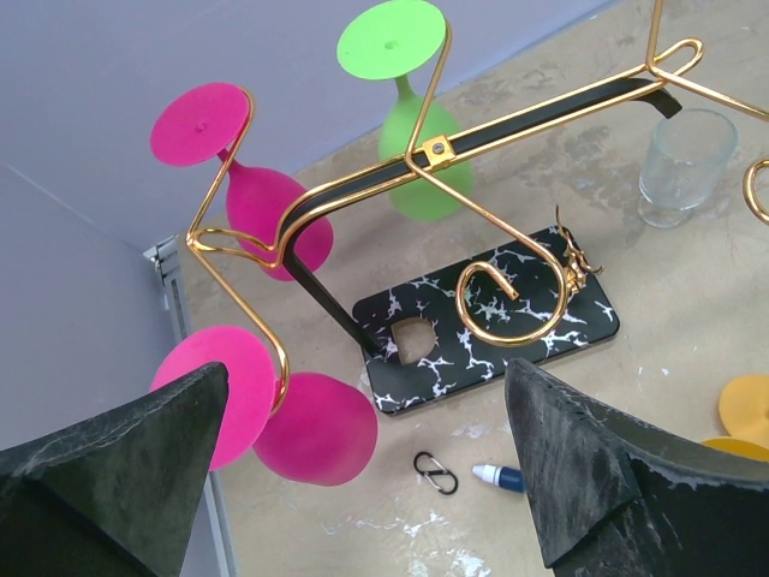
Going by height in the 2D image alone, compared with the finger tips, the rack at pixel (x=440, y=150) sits higher.
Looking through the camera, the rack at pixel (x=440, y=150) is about 11 inches away.
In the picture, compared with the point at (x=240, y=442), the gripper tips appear higher.
